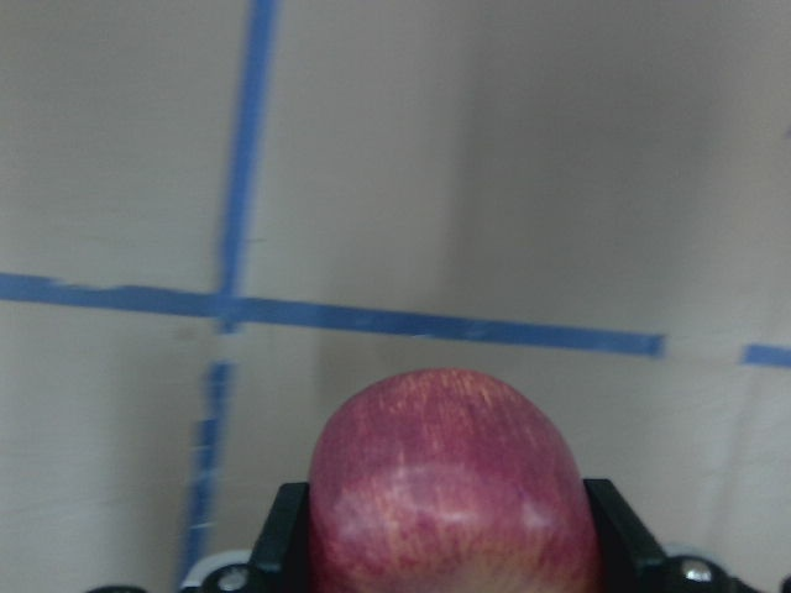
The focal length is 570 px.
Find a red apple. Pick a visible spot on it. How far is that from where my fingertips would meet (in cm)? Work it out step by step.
Where the fingertips would meet: pixel (443, 504), depth ≈ 16.0 cm
Red apple: pixel (449, 491), depth ≈ 13.1 cm
Forward = object depth - fingertip depth = 13.1 - 16.0 = -2.9 cm
Right of the fingertips ≈ -0.1 cm
Down from the fingertips ≈ -1.4 cm
Total distance = √(forward² + right² + down²) = √((-2.9)² + (-0.1)² + (-1.4)²) = 3.2 cm
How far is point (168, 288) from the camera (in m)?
0.22
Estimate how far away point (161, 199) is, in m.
0.22
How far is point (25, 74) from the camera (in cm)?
20.6
